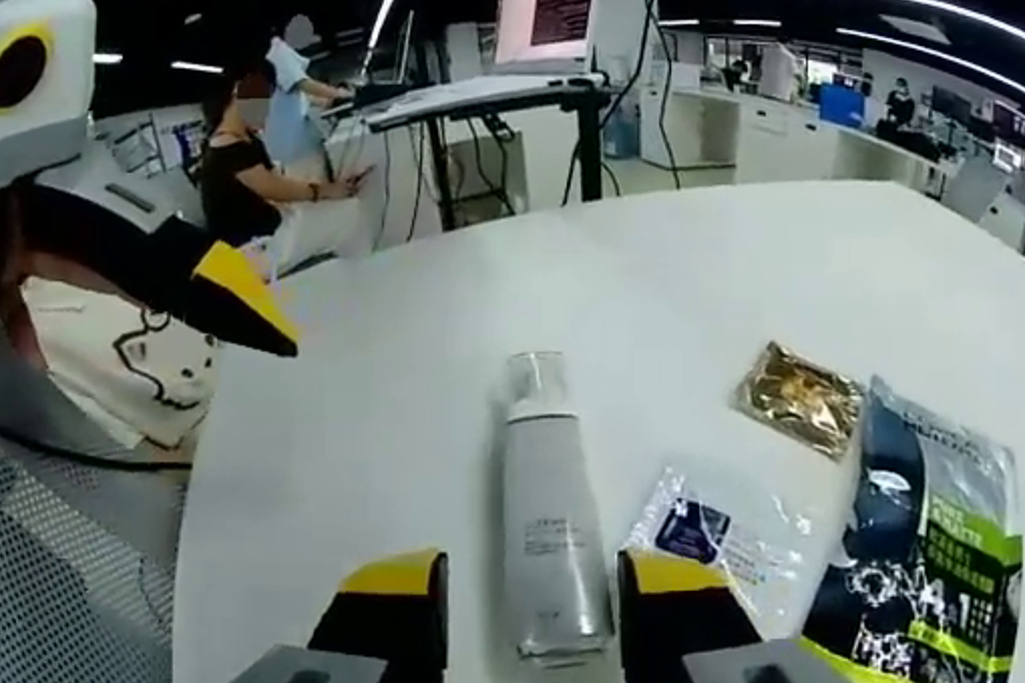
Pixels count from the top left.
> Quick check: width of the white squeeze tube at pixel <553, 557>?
1.1 inches
